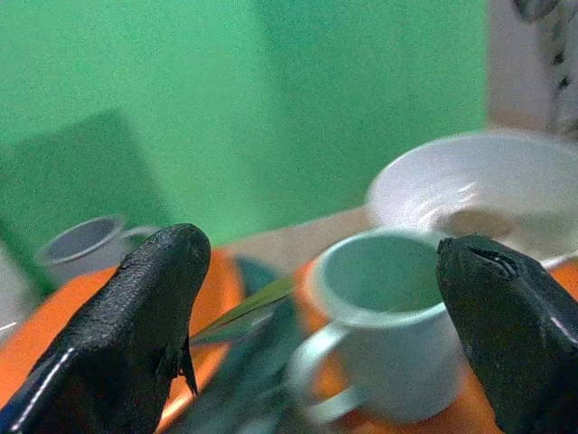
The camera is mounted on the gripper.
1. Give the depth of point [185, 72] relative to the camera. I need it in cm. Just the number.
35.6
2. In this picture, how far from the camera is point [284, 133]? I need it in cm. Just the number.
39.3
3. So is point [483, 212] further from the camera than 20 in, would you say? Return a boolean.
False
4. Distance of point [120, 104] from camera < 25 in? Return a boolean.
True
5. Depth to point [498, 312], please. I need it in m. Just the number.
0.075
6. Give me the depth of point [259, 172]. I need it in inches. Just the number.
16.1
